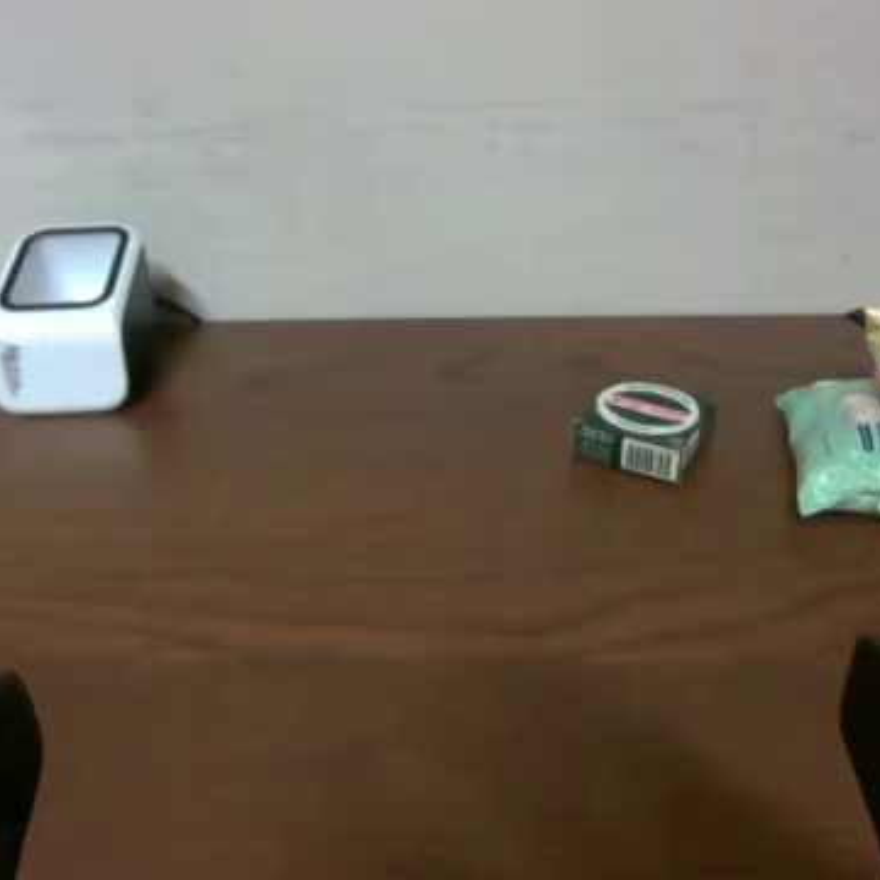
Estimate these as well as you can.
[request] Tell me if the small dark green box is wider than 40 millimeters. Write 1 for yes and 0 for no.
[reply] 1
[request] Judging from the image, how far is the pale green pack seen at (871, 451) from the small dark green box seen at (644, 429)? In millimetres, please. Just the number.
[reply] 109
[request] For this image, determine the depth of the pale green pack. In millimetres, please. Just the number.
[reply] 387
